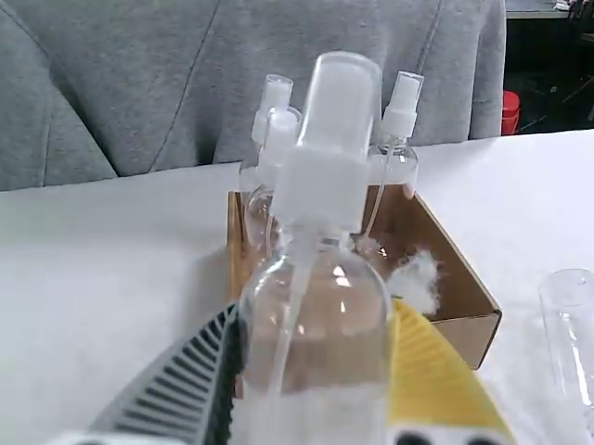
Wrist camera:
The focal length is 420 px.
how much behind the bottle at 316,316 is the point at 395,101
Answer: 19.4 centimetres.
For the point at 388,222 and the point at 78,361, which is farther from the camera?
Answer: The point at 388,222.
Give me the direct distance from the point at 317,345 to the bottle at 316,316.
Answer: 0.7 centimetres.
